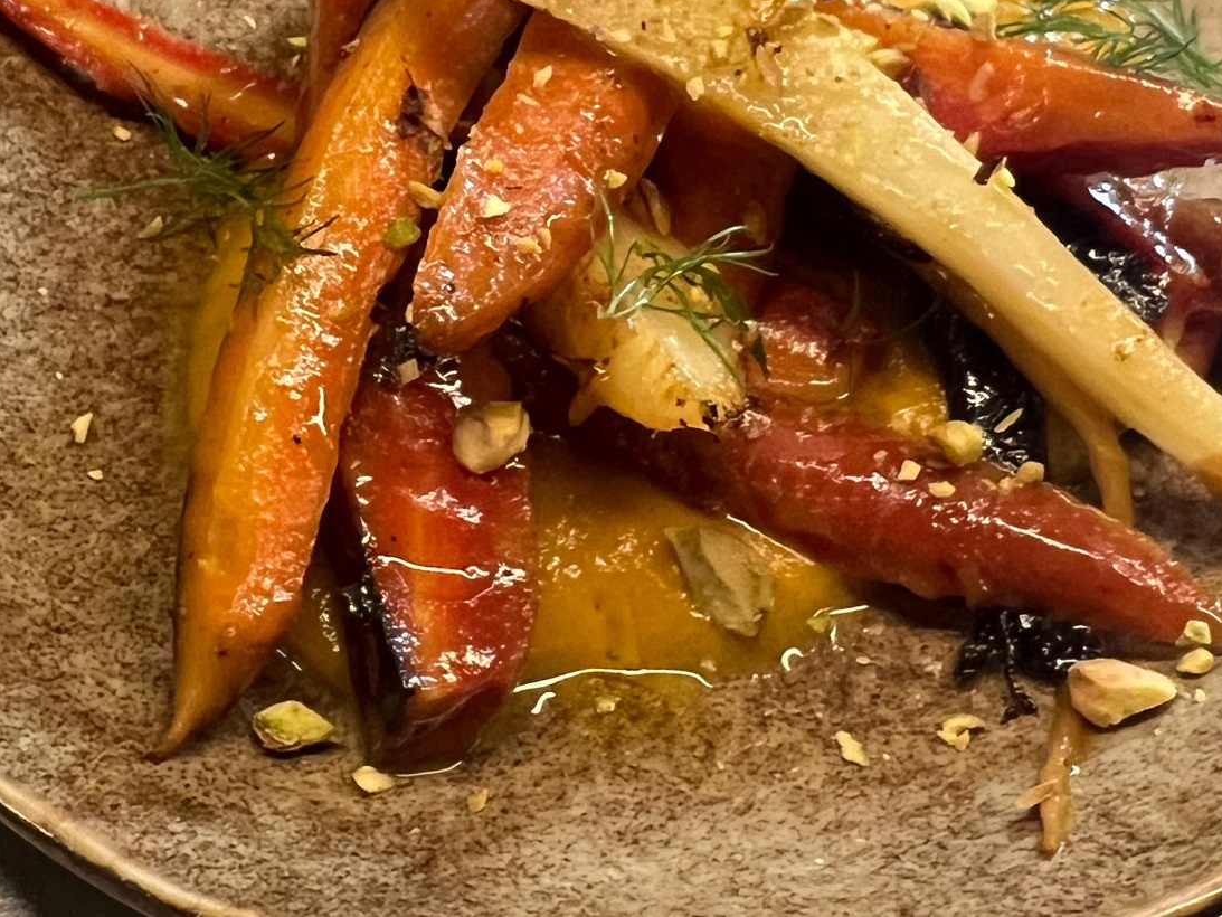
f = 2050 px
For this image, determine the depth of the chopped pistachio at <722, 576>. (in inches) 11
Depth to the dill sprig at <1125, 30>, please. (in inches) 13
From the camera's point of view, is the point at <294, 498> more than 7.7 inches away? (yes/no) yes
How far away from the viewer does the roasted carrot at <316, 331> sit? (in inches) 10
